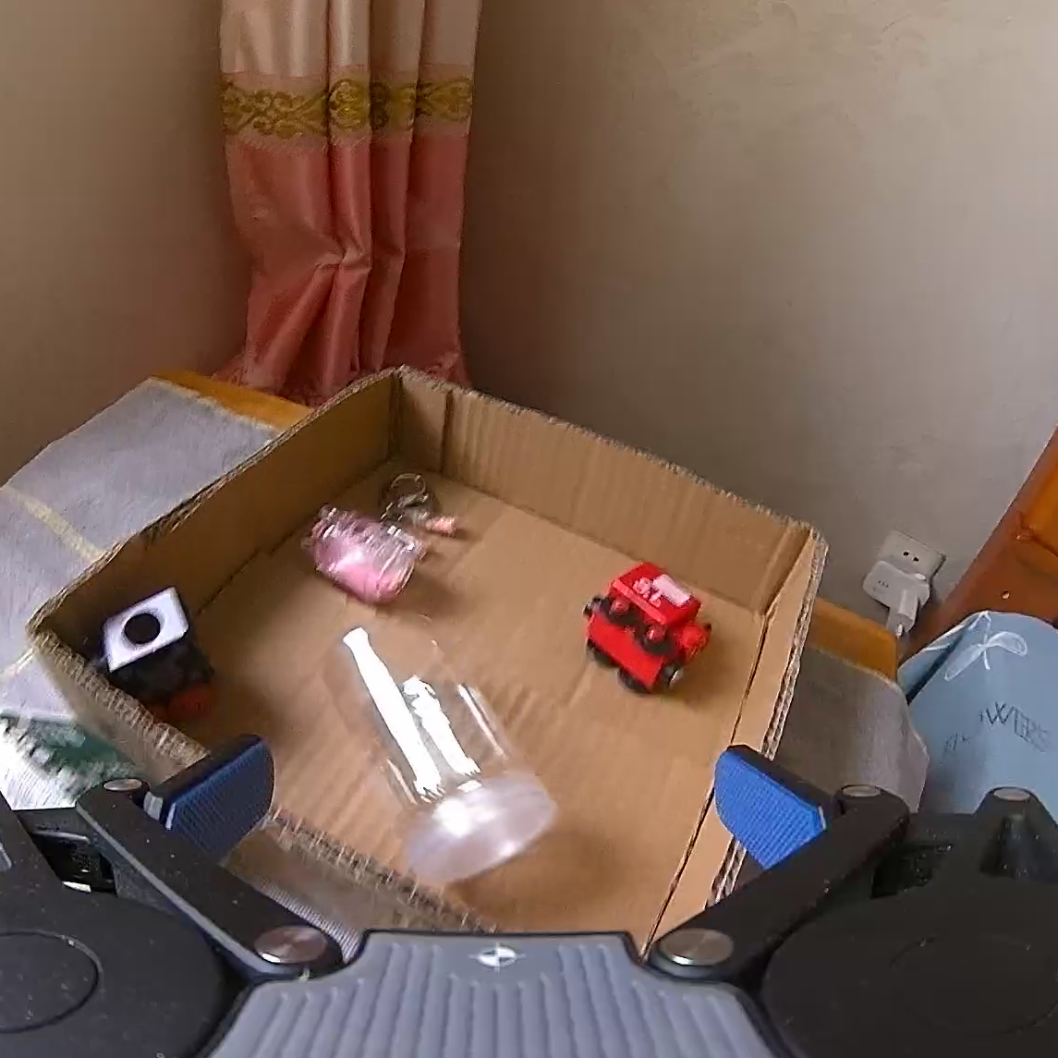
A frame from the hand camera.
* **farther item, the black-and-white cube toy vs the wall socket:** The wall socket
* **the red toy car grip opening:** 4.9 cm
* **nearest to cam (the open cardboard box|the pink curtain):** The open cardboard box
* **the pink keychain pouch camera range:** 31.5 cm
